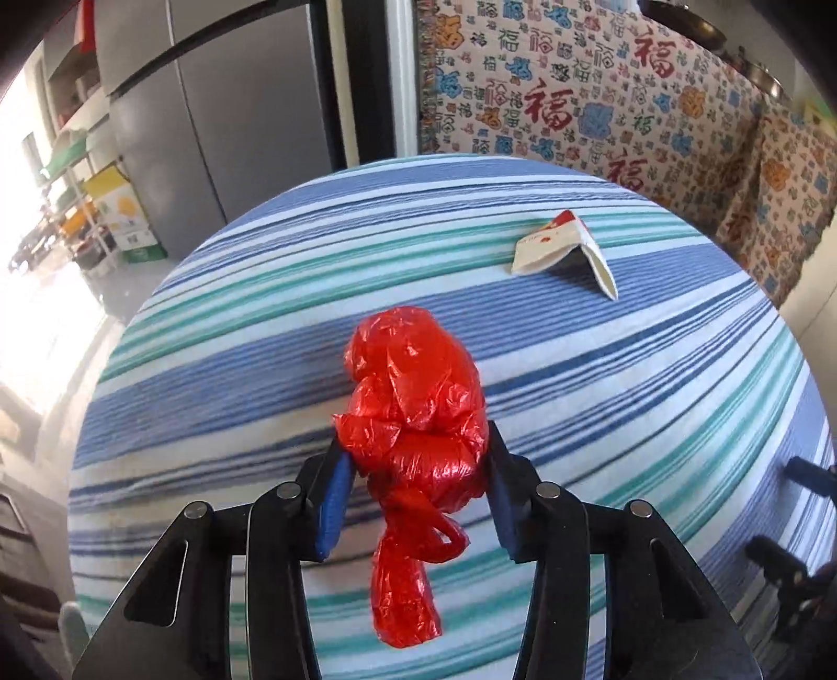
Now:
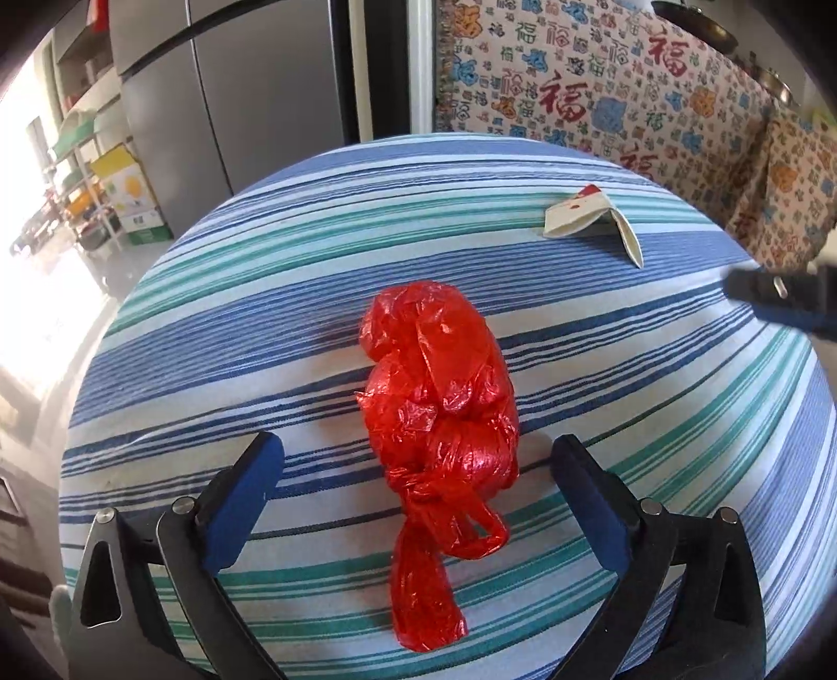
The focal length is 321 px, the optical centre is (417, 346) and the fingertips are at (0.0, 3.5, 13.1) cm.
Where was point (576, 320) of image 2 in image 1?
[536, 370]
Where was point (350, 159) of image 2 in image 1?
[324, 192]
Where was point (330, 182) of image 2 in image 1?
[302, 221]
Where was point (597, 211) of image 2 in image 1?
[566, 247]
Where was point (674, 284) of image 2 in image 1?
[650, 315]
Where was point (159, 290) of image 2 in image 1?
[144, 338]
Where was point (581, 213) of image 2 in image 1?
[550, 249]
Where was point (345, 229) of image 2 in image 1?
[313, 276]
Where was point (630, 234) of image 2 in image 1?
[602, 267]
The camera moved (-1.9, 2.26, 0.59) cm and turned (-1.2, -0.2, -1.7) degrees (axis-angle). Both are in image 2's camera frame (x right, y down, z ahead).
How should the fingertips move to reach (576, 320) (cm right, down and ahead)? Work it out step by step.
Match in image 1: (536, 370)
Lens distortion: too large to triangulate
Depth by eye ~ 14.3 cm
Right of the camera ~ 7.8 cm
Down from the camera ~ -1.3 cm
From the fingertips = (right, down, depth) - fingertips = (7.8, -1.3, 14.3) - (0.0, 3.5, 13.1) = (7.8, -4.8, 1.2) cm
Between the fingers? no
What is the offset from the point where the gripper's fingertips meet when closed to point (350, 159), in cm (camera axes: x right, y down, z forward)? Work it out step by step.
Match in image 1: (324, 192)
Lens distortion: too large to triangulate
Depth by eye ~ 26.1 cm
Right of the camera ~ -6.3 cm
Down from the camera ~ -17.6 cm
From the fingertips = (right, down, depth) - fingertips = (-6.3, -17.6, 26.1) - (0.0, 3.5, 13.1) = (-6.3, -21.1, 13.0) cm
Between the fingers? no
